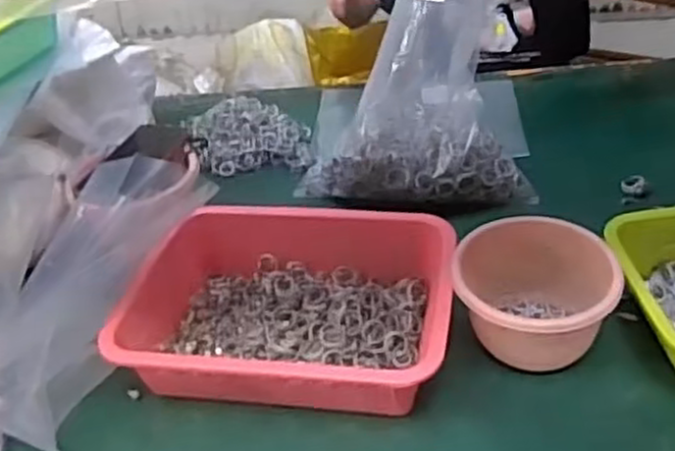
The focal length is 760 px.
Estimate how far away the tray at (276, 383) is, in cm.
74.4
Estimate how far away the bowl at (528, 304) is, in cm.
71.3
